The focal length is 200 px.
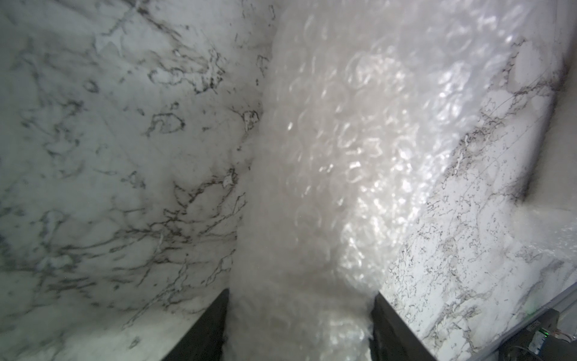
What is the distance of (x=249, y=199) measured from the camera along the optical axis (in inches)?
4.18

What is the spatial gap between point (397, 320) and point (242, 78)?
0.12 metres

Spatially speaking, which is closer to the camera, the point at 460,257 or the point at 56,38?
the point at 56,38

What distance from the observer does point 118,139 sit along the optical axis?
0.08m

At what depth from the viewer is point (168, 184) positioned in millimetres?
94

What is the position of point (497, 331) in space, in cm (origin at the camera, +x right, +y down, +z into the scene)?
(29.7, 20.1, 29.2)

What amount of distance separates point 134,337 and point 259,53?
0.476 ft

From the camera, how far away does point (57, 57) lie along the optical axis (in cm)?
7.3

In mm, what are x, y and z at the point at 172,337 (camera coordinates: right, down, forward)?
(-63, 75, 105)

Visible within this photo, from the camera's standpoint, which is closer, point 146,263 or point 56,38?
point 56,38

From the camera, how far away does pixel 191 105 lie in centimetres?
9.3

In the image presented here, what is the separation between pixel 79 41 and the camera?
0.246 ft

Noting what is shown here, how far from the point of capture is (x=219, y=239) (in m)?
0.11

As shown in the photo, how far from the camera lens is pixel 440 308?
0.707 feet

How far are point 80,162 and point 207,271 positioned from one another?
7.0cm

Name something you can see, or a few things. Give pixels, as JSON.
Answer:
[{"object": "wrap roll", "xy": [312, 172]}]

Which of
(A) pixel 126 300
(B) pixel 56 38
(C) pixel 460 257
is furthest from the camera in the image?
(C) pixel 460 257

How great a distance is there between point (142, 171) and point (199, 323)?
64mm
